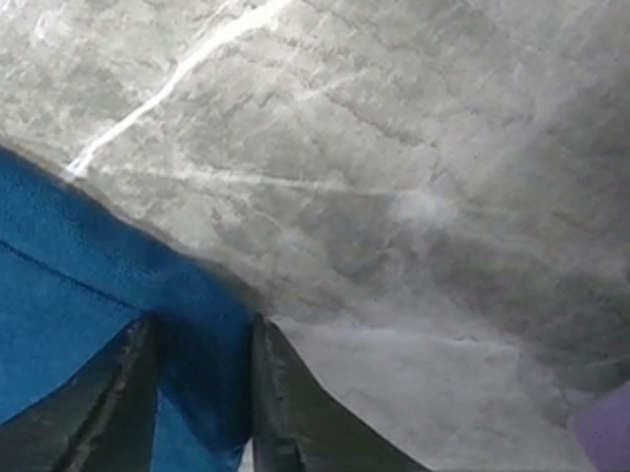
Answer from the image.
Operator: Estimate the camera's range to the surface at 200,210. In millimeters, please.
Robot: approximately 137 mm
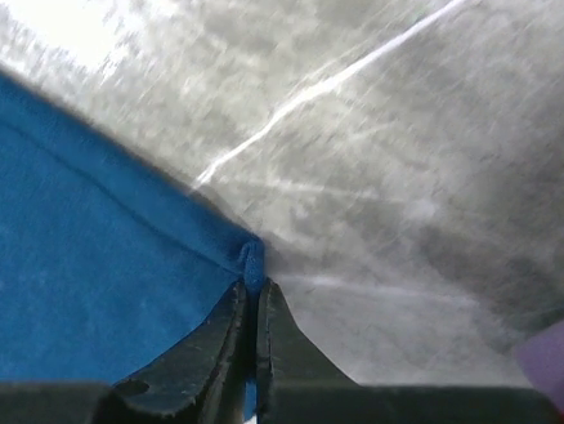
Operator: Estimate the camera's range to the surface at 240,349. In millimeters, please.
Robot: approximately 99 mm
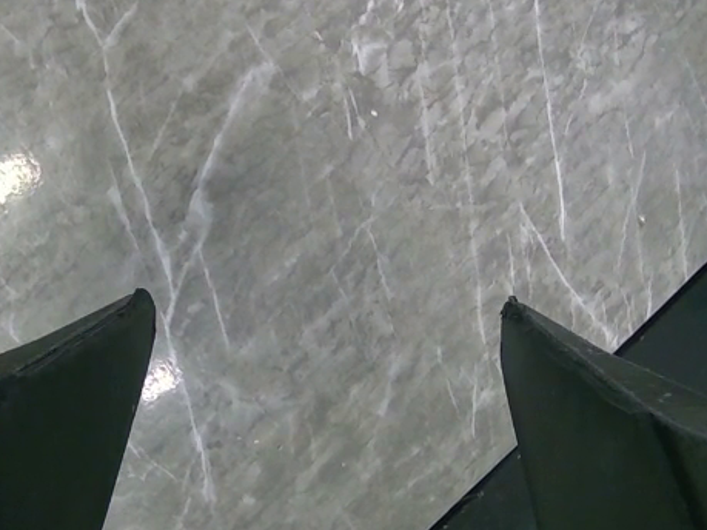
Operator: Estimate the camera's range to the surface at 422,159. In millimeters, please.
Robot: approximately 386 mm
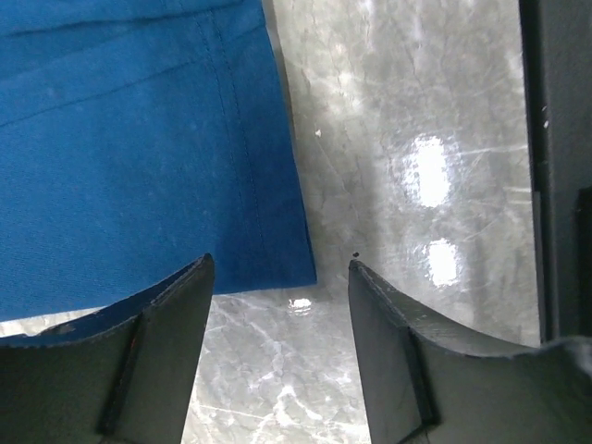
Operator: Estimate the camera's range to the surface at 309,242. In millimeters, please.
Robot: approximately 162 mm
